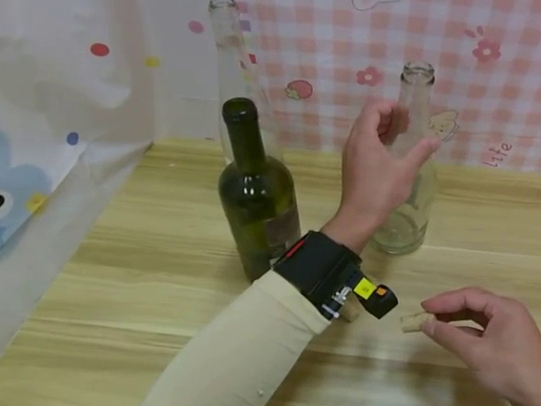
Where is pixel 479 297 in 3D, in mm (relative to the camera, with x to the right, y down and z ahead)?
(188, 97, 407)

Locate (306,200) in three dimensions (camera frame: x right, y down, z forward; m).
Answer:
(0.055, -0.004, 0.732)

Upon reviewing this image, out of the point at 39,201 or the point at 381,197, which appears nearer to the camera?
the point at 381,197

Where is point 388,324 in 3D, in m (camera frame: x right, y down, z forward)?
(0.138, 0.159, 0.551)

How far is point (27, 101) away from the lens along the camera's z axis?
57.7cm

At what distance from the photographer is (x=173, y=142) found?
82.6cm

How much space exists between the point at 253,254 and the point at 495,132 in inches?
15.57

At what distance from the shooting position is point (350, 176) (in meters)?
0.446

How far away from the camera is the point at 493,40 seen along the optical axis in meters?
0.518

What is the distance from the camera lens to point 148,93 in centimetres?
72.7

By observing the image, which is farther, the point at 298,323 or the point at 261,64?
the point at 261,64

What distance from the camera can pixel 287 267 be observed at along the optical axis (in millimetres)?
430

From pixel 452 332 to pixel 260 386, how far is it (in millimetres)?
167

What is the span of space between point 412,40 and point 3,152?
484 mm

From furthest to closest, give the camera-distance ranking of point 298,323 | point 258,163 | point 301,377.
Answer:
point 301,377, point 258,163, point 298,323

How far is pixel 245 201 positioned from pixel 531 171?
1.526 ft

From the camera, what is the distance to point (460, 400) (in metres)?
0.489

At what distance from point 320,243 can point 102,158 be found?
40.9 centimetres

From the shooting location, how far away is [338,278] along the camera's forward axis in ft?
1.395

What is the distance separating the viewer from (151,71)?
27.86 inches

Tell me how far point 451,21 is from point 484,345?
1.328 ft

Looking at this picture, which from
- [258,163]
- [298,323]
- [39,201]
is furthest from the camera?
[39,201]
